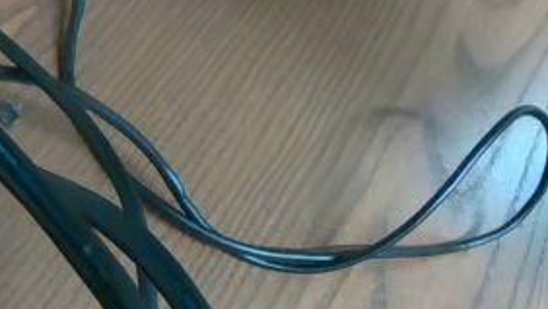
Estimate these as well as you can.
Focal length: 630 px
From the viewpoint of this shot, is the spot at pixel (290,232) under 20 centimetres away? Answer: No
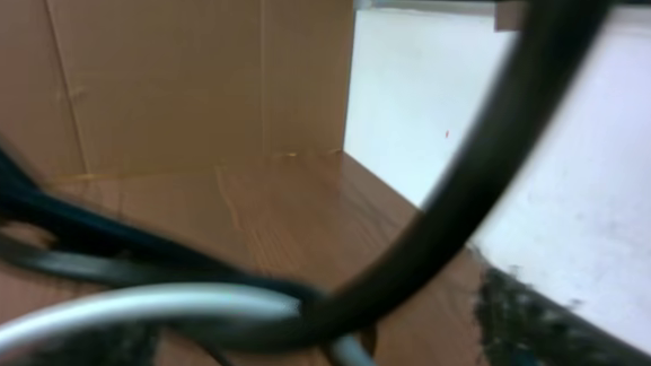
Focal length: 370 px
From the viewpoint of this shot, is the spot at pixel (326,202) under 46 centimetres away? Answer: No
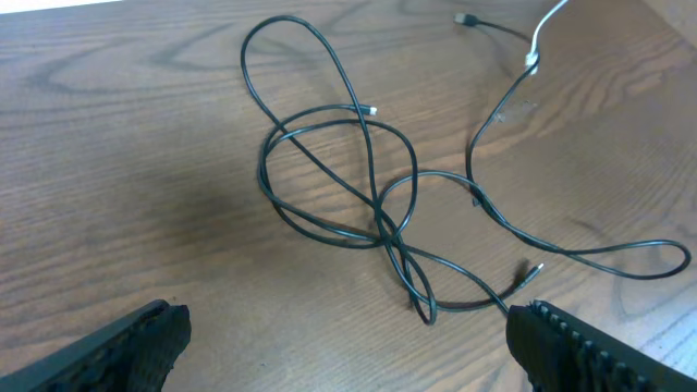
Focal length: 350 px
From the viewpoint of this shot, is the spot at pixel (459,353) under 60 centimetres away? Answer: Yes
